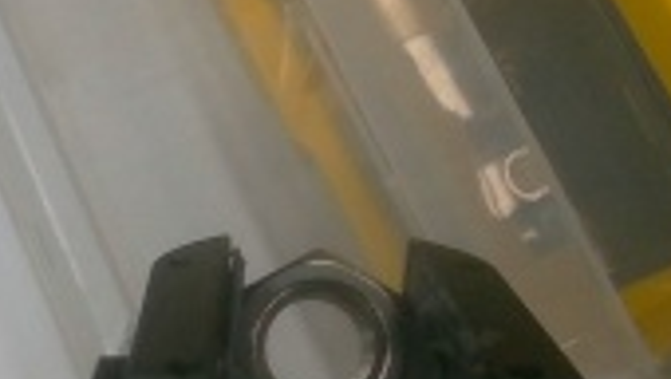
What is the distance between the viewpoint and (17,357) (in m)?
0.304

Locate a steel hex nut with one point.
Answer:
[317,341]

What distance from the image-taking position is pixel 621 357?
0.135m

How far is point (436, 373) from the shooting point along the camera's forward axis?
0.089 m

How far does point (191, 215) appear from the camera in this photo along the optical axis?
1.076 feet

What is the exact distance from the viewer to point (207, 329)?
8.7 centimetres

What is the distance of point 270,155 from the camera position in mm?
339
